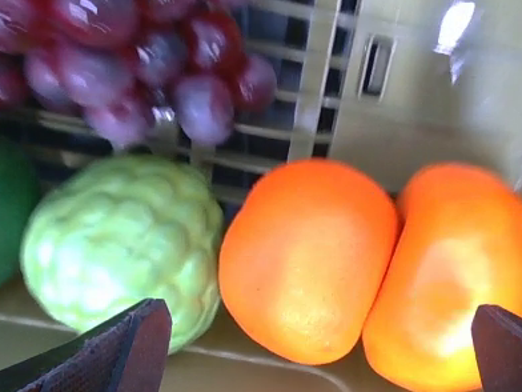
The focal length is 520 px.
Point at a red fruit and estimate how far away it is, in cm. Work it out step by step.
Position in the image: (212, 32)
Endpoints: (213, 11), (213, 71)
Size in the image = 71 - 11 = 60 px
True size ≈ 1.9 cm
Depth = focal length × true size / size in the image = 520 × 1.9 / 60 = 16.5 cm
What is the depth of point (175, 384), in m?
0.208
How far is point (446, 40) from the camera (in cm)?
21.0
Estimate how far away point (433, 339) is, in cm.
17.6
